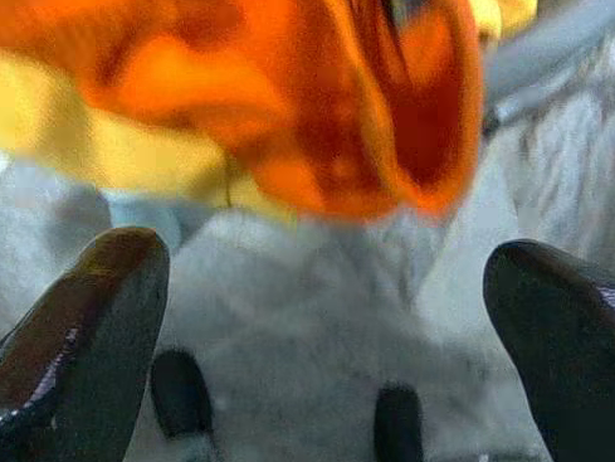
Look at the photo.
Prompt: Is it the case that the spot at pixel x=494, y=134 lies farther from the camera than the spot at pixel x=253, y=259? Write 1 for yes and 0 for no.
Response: 1

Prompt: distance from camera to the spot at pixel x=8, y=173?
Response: Its depth is about 26.5 in.

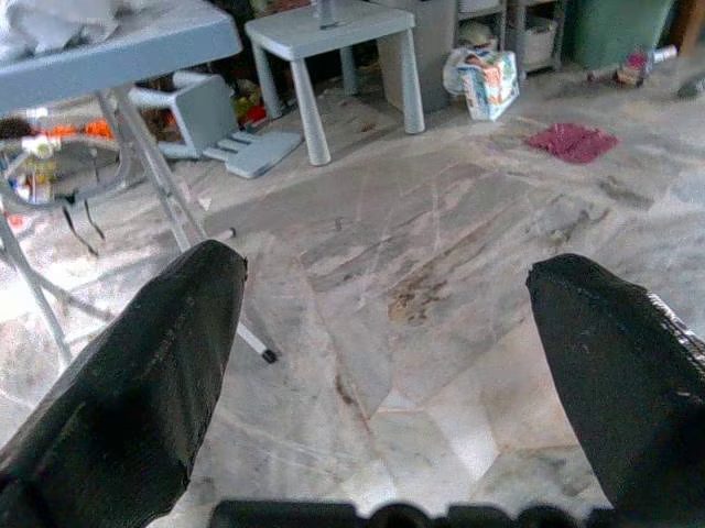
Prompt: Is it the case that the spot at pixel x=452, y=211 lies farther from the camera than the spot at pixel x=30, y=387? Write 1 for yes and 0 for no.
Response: 1

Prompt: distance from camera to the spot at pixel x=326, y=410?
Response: Its depth is about 38.0 in.

